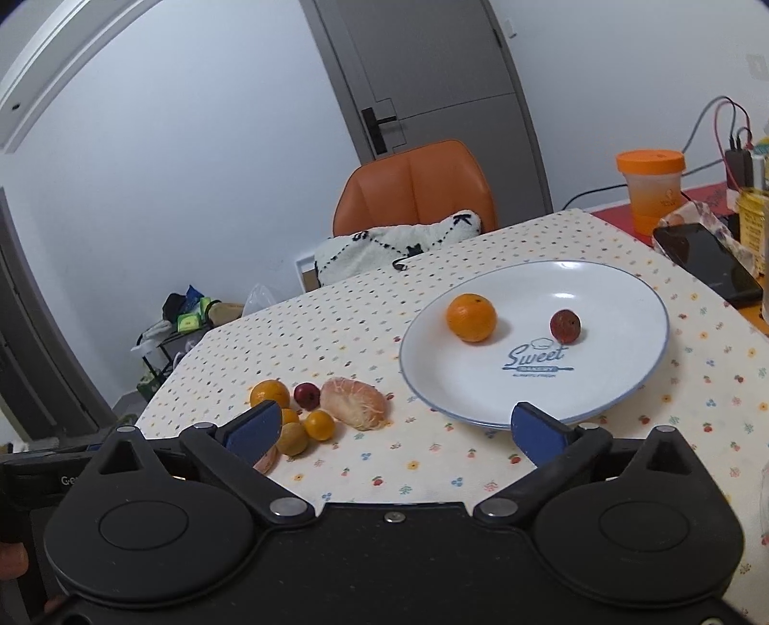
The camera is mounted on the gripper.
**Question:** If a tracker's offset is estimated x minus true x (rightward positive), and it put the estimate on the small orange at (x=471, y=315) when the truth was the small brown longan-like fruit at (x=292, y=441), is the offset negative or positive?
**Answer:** positive

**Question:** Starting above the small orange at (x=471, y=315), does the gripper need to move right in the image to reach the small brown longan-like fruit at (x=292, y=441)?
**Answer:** no

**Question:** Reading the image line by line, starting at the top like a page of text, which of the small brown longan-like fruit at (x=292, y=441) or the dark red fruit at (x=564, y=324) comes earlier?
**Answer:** the dark red fruit

